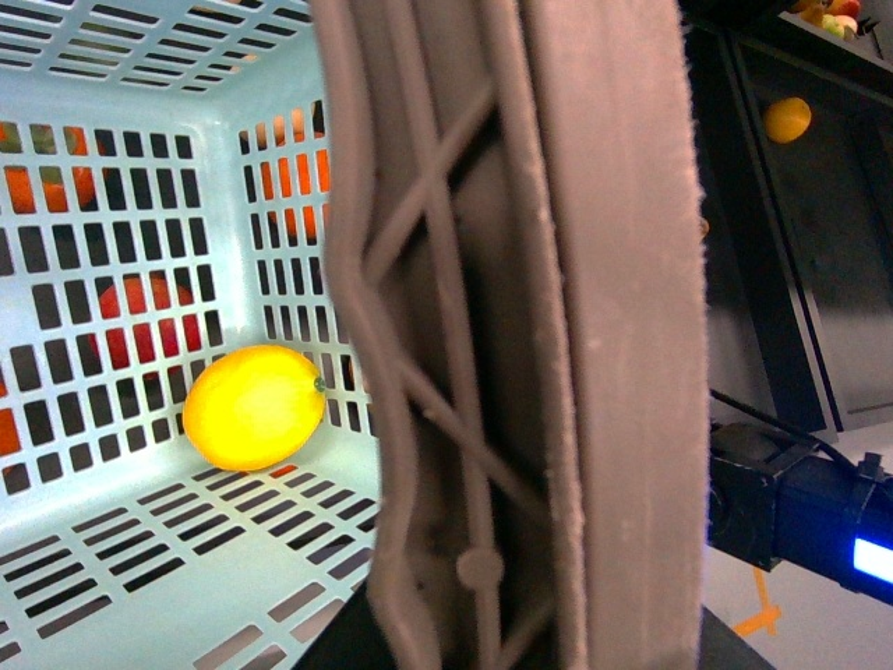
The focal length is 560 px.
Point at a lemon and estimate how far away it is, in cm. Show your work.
Location: (256, 405)
Edges: (205, 456), (304, 358)
Apparent size = sqrt((304 - 205)^2 + (456 - 358)^2) = 139 px
Real size: about 7.3 cm
Depth = focal length * real size / apparent size = 560 * 7.3 / 139 = 29.4 cm
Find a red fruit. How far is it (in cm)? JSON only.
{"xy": [109, 307], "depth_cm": 27.5}
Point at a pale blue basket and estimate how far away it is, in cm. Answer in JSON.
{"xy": [147, 557], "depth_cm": 24.6}
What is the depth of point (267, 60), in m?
0.26
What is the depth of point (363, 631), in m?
0.07
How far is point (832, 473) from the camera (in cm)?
27.7
